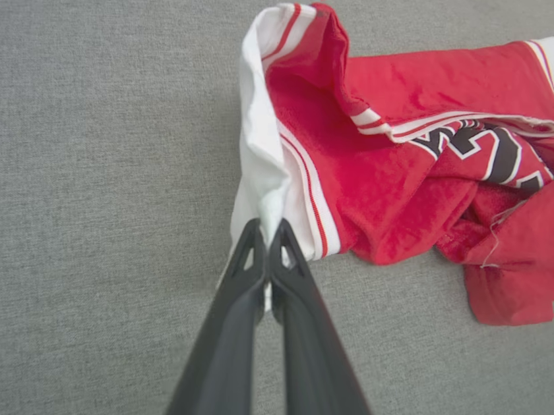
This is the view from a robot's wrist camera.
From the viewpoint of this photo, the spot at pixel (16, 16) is 18.8 centimeters away.
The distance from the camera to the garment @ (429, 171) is 20.9 centimeters.
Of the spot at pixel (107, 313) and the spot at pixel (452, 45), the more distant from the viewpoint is the spot at pixel (452, 45).
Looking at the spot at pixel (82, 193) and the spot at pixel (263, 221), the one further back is the spot at pixel (82, 193).
